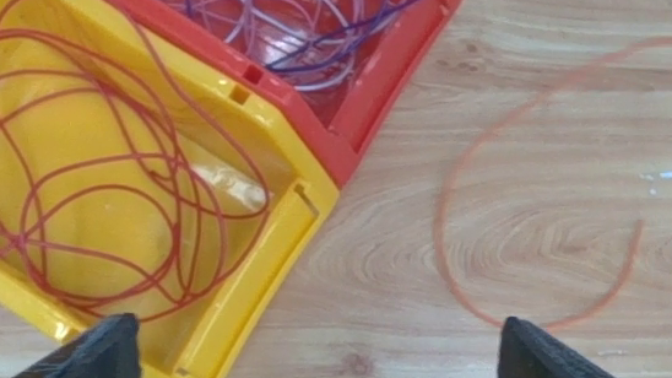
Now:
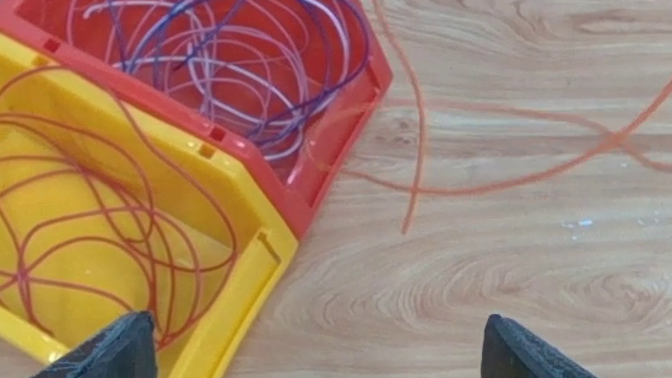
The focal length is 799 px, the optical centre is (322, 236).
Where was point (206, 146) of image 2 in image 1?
[239, 88]
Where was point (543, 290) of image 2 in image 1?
[610, 251]
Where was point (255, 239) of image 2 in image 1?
[291, 191]
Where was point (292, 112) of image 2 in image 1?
[345, 31]
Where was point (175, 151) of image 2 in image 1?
[203, 92]
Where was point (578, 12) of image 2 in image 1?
out of view
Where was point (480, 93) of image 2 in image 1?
[564, 12]
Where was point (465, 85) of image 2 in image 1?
[548, 1]
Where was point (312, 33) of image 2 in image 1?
out of view
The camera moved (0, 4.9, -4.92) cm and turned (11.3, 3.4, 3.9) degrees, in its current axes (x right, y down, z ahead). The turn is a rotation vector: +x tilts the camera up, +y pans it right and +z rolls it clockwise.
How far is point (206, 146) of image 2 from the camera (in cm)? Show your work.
Same point in image 1: (239, 88)
Lens distortion: small
Without the rotation = (239, 88) rotated by (-11.3, -3.4, -3.9) degrees = (188, 254)
Disparity in y = 254 - 146 = 108 px
Pixels from centre = 254 - 236 = 18 px
Depth = (focal length * move down - pixels from centre * move ahead) / disparity = (799 * 4.9 - 18 * (-4.92)) / 108 = (3915.1 - (-88.56)) / 108 = 4003.66 / 108 = 37.1 cm
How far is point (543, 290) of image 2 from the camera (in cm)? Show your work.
Same point in image 1: (610, 251)
Lens distortion: small
Without the rotation = (610, 251) rotated by (-11.3, -3.4, -3.9) degrees = (569, 391)
Disparity in y = 391 - 290 = 101 px
Pixels from centre = 391 - 236 = 155 px
Depth = (focal length * move down - pixels from centre * move ahead) / disparity = (799 * 4.9 - 155 * (-4.92)) / 101 = (3915.1 - (-762.6)) / 101 = 4677.7 / 101 = 46.3 cm
